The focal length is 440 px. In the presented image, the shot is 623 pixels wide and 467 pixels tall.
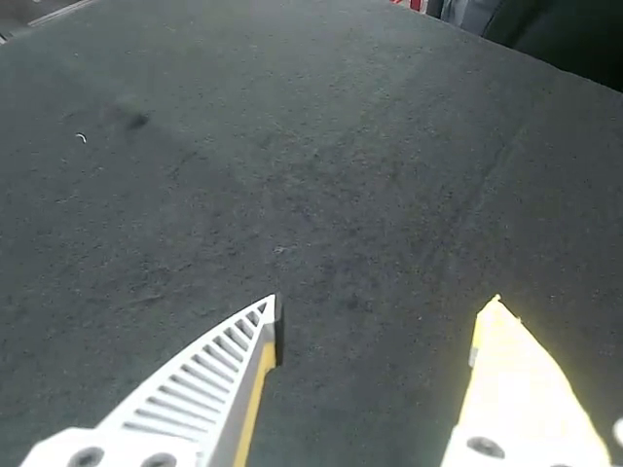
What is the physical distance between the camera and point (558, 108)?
1.184ft

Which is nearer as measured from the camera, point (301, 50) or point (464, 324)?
point (464, 324)

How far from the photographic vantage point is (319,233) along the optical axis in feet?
0.931

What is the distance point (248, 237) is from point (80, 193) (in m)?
0.116

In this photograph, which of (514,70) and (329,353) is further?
(514,70)

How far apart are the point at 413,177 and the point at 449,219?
0.040 m

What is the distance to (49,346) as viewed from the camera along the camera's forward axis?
236mm

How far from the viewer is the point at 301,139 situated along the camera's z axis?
32.8 cm

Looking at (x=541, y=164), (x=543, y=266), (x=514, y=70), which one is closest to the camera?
(x=543, y=266)

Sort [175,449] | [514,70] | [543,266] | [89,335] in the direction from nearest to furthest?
[175,449], [89,335], [543,266], [514,70]

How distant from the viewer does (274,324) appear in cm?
11.2

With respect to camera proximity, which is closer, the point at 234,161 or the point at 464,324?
the point at 464,324

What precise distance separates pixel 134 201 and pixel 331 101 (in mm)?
168

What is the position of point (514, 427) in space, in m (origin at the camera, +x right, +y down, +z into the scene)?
(0.037, 0.035, 0.077)

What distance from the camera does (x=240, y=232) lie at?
28.2 cm

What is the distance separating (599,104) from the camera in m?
0.366

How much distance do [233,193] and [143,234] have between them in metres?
0.063

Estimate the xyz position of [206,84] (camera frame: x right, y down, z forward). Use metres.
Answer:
(-0.076, -0.115, 0.355)

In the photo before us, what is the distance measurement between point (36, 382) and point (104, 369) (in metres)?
0.033

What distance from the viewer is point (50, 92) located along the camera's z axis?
0.339m

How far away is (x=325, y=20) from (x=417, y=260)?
25.4cm

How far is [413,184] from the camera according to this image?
0.310 meters

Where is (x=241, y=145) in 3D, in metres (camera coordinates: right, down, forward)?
(-0.044, -0.060, 0.322)
